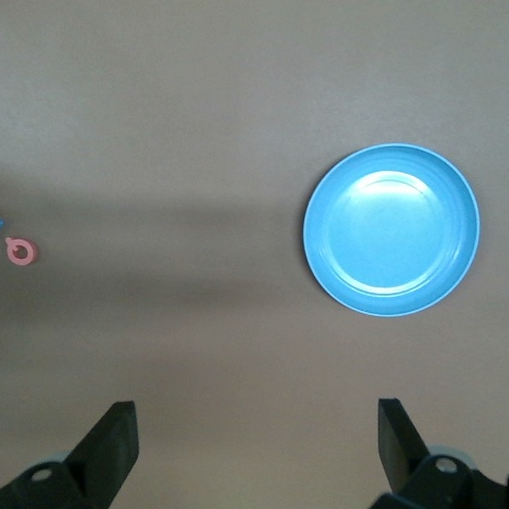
Say how the jaws should travel, in their own frame, to arrive at the blue plate at pixel (392, 225). No need to be exact. Tell me briefly. 140 mm right, 58 mm up and 325 mm forward, relative to the hand.
